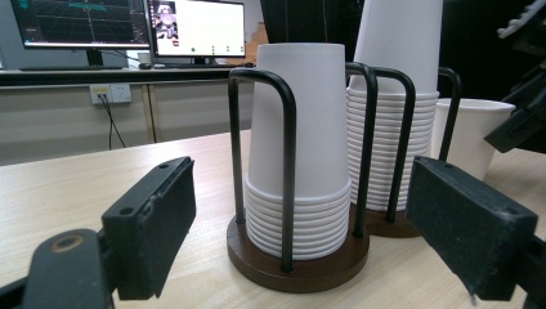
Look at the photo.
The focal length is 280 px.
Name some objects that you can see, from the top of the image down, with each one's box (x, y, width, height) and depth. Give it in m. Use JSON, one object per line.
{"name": "computer monitor", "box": [12, 0, 137, 66], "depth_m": 1.523}
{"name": "computer monitor", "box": [148, 0, 97, 62], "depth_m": 1.757}
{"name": "white paper cup", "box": [350, 0, 93, 94], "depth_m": 0.202}
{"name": "black wire cup holder", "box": [355, 67, 106, 171], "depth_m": 0.225}
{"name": "black wire cup holder", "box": [227, 68, 143, 226], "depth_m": 0.175}
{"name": "white power outlet", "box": [89, 84, 23, 20], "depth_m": 1.303}
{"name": "white power outlet", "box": [109, 84, 22, 19], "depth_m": 1.360}

